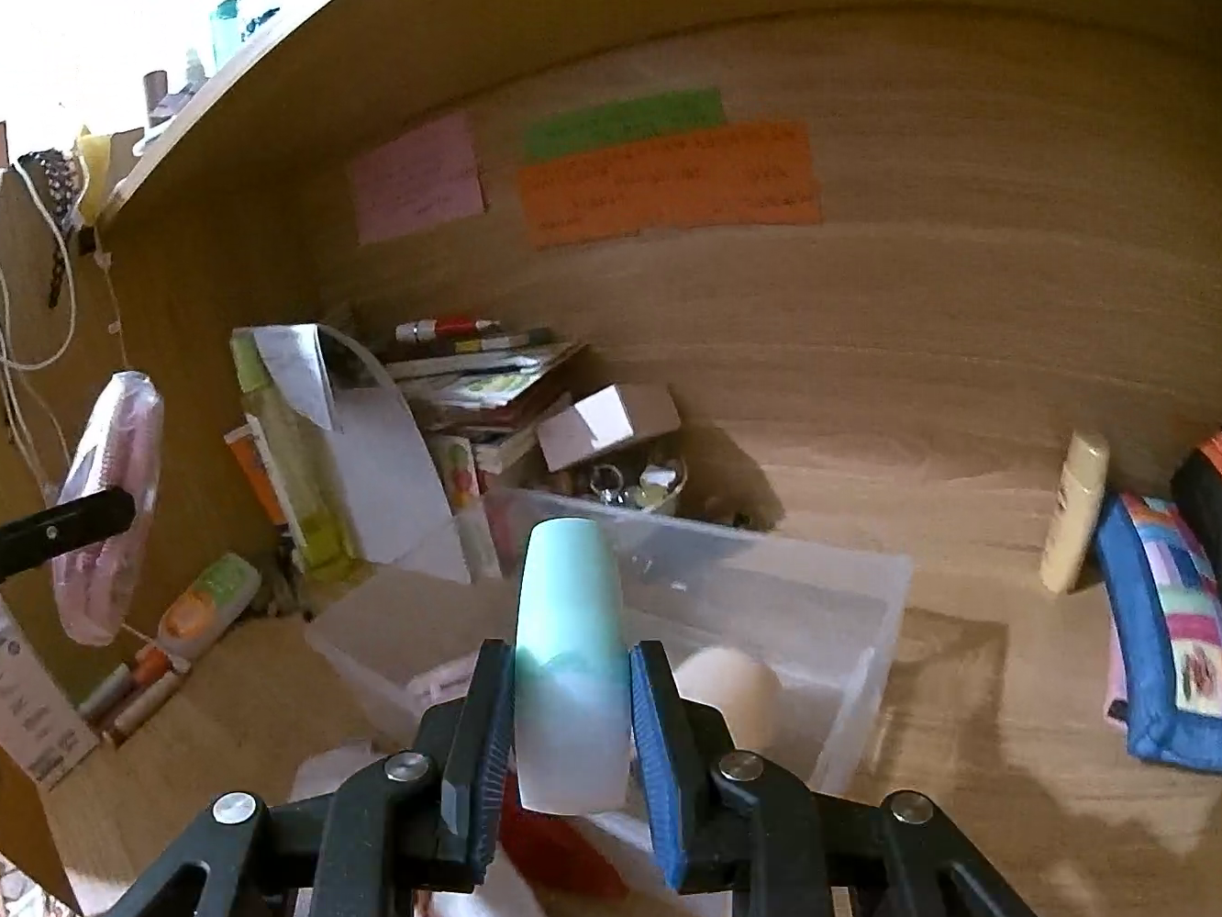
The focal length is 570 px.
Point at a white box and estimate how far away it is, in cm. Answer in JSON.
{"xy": [628, 413], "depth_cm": 33.2}
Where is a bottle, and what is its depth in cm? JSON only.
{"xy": [572, 674], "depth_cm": 11.0}
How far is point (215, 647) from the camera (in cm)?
39.3
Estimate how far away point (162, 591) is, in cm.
39.3
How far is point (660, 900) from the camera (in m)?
0.186
